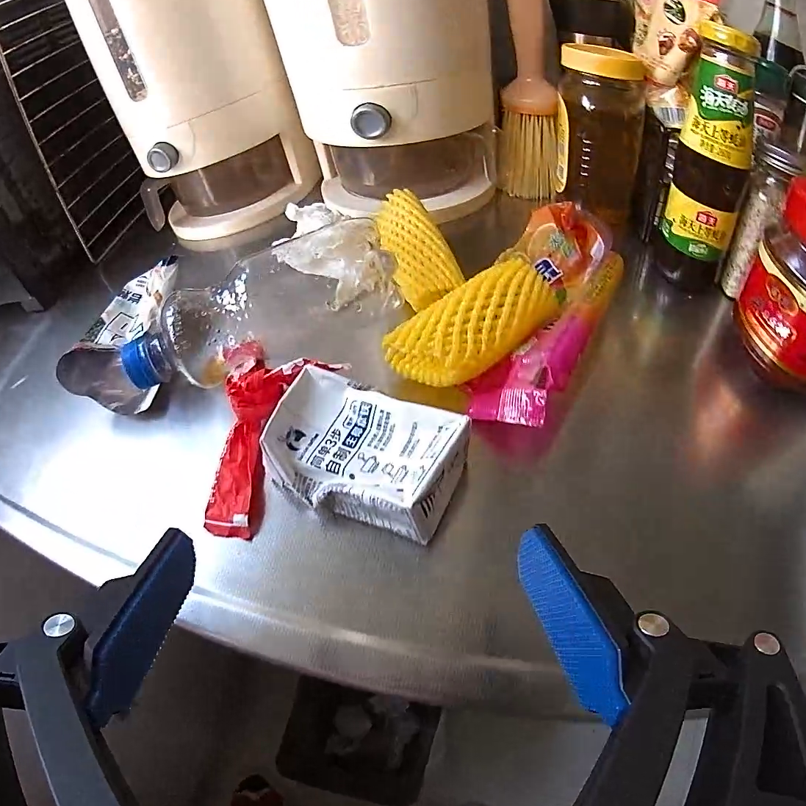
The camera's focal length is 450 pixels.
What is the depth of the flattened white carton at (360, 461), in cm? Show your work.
Physical span ≈ 5.6 cm
Edges: (339, 515), (387, 395)
Apparent span = sqrt((387 - 339)^2 + (515 - 395)^2) = 129 px
Depth = focal length * physical span / apparent span = 450 * 5.6 / 129 = 19.5 cm
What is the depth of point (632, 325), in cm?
23.3
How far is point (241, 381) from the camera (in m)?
0.229
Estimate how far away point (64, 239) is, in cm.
38.0
